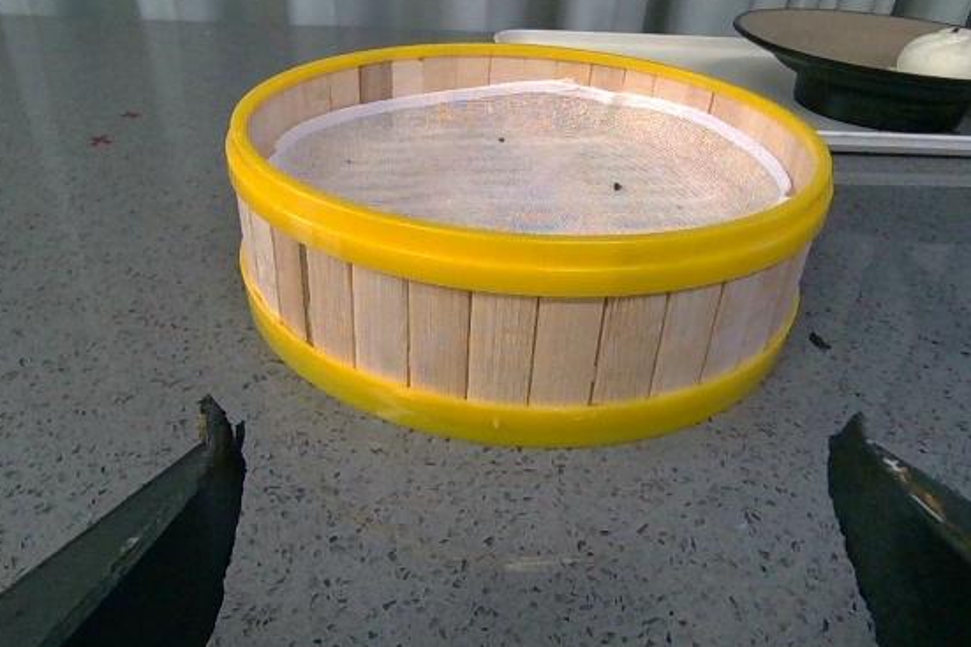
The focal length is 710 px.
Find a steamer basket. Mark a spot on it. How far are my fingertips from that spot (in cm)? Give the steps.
Where the fingertips would meet: at (527, 456), depth ≈ 10.2 cm
Steamer basket: at (499, 337), depth ≈ 19.0 cm
Forward = object depth − fingertip depth = 19.0 − 10.2 = 8.8 cm
Right of the fingertips ≈ 0.0 cm
Down from the fingertips ≈ -1.4 cm
Total distance = √(forward² + right² + down²) = √(8.8² + 0.0² + (-1.4)²) = 8.9 cm
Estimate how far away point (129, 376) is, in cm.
22.7
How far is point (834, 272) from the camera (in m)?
0.31
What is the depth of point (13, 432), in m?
0.20
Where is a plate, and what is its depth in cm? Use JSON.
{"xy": [896, 96], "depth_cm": 44.3}
